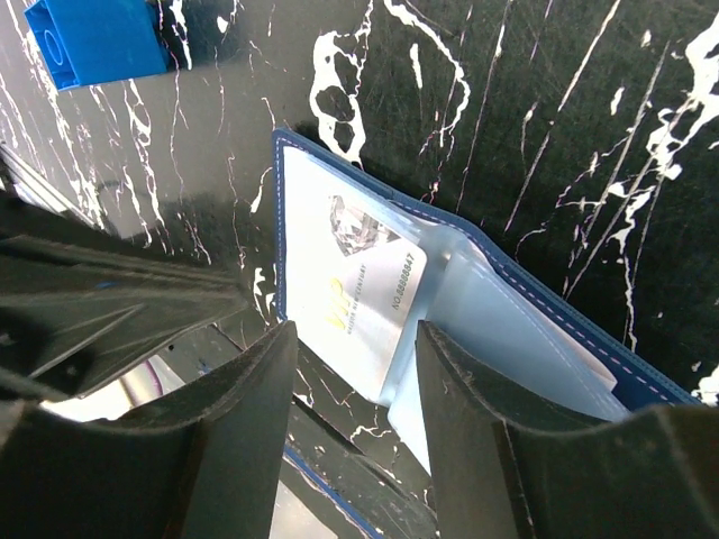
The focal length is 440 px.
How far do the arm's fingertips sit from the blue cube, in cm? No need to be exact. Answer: 16 centimeters
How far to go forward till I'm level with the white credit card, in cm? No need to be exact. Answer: 2 centimeters
